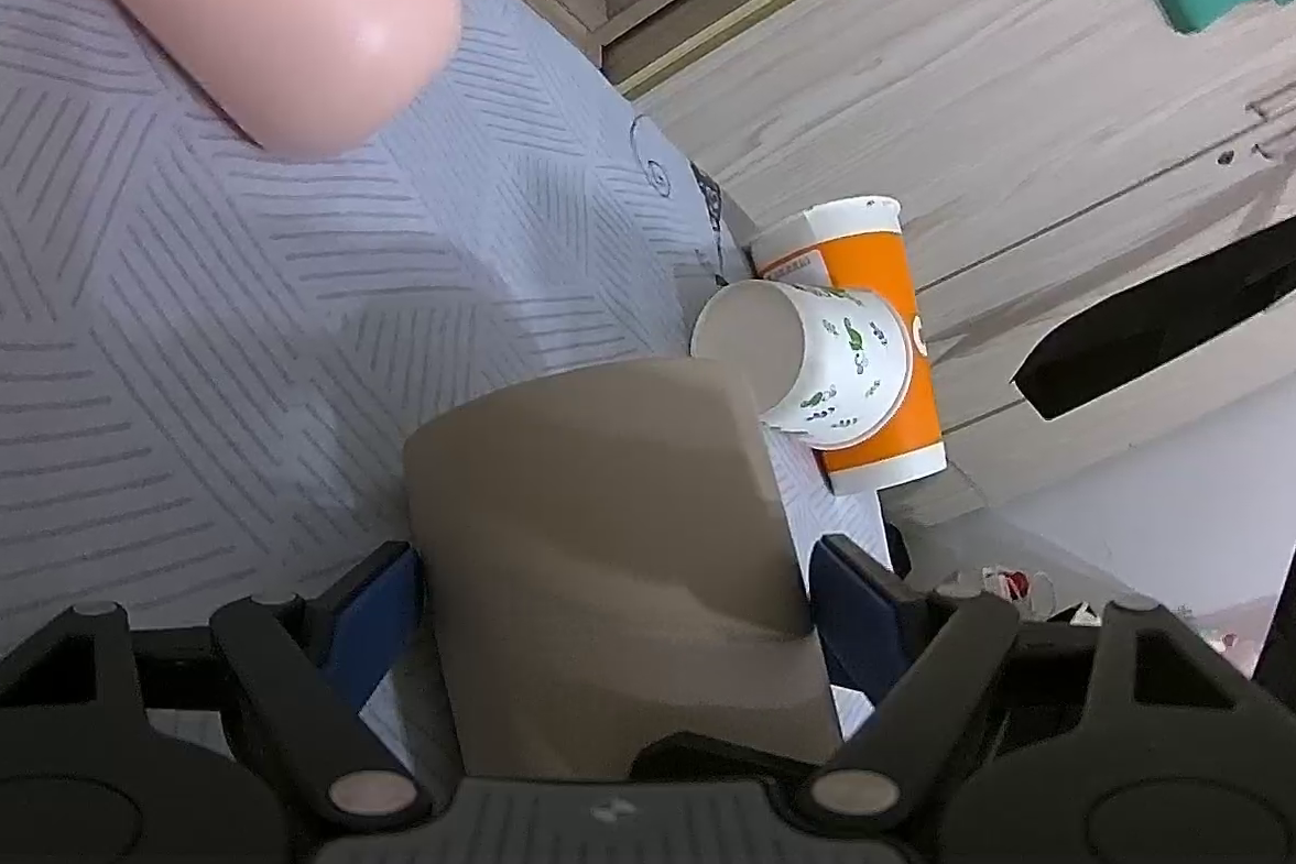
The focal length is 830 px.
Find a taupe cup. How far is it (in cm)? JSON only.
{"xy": [599, 522], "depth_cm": 12.9}
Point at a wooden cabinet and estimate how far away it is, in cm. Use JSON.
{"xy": [1039, 70], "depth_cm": 58.9}
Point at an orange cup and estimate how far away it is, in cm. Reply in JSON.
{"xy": [922, 422], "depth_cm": 37.7}
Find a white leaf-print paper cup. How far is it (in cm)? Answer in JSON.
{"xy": [819, 357], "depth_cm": 30.3}
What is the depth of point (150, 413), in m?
0.139
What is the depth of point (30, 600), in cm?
10.6
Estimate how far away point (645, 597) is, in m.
0.127
